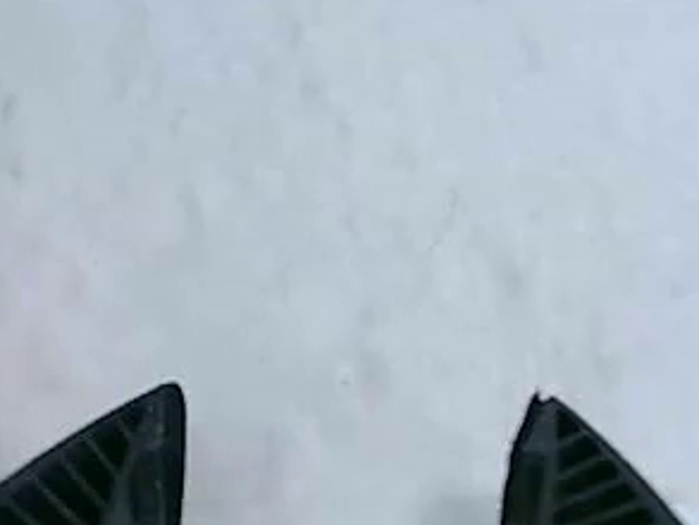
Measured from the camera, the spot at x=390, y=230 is 23 cm away.
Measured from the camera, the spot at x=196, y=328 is 21 cm away.
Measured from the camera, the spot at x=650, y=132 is 25 cm away.
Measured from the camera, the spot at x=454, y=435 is 21 cm away.
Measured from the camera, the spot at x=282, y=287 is 22 cm away.
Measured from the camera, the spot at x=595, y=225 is 23 cm away.
